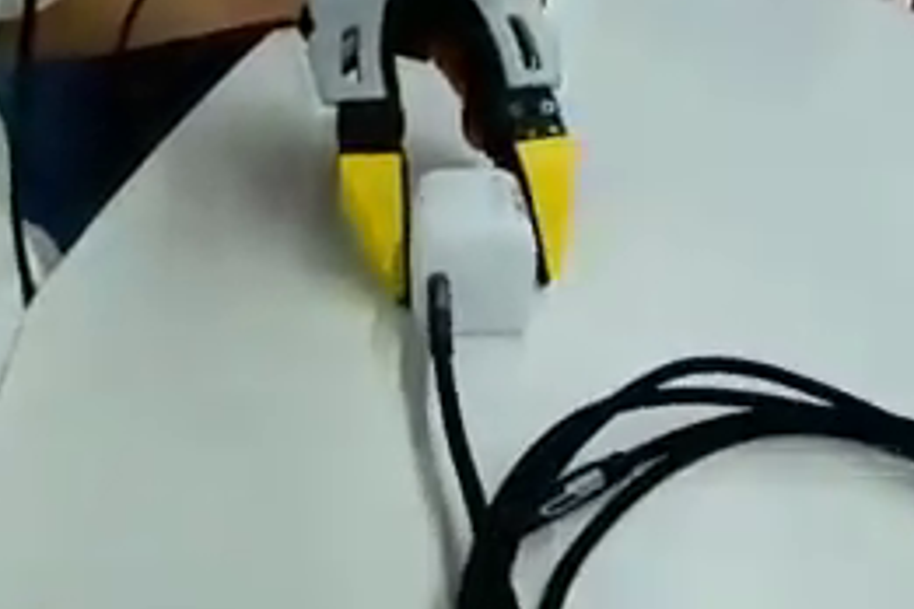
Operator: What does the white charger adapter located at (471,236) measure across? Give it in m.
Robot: 0.036 m
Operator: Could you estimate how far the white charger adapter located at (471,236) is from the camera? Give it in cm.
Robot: 20.4 cm
